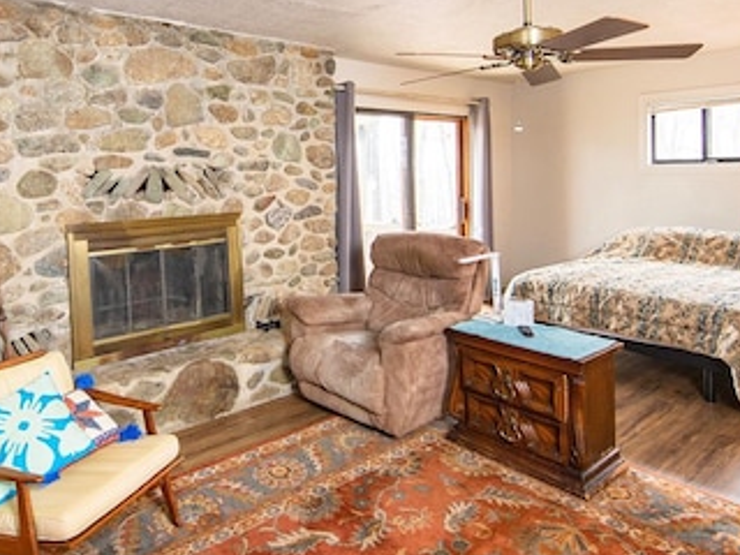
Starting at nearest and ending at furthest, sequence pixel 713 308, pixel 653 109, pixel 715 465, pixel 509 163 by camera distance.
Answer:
1. pixel 715 465
2. pixel 713 308
3. pixel 653 109
4. pixel 509 163

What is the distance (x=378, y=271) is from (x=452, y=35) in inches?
68.5

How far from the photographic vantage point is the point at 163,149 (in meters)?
3.56

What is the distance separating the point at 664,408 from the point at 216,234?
2.99 meters

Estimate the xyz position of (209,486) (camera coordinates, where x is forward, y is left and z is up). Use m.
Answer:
(2.84, 0.76, -0.94)

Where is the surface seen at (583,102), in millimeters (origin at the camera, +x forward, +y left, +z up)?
(6114, -2172, 1833)

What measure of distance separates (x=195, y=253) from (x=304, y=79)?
60.6 inches

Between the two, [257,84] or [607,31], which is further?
[257,84]

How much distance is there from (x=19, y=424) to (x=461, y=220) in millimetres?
5000

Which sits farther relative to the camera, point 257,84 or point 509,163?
point 509,163

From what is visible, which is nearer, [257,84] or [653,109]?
[257,84]

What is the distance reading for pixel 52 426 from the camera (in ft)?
7.23

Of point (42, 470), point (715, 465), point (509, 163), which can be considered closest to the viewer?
point (42, 470)

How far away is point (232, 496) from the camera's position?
9.07 ft

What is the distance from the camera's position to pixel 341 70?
4766mm

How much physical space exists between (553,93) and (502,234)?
5.33 feet

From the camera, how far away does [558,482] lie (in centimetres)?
287

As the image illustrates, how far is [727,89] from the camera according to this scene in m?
5.24

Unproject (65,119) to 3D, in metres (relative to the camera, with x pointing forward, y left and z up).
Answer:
(3.12, 1.71, 0.90)

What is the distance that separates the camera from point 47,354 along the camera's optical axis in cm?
251

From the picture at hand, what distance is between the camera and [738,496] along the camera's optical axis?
2.88 m

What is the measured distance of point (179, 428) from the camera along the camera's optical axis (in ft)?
11.2

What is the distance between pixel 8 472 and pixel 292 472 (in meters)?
1.35
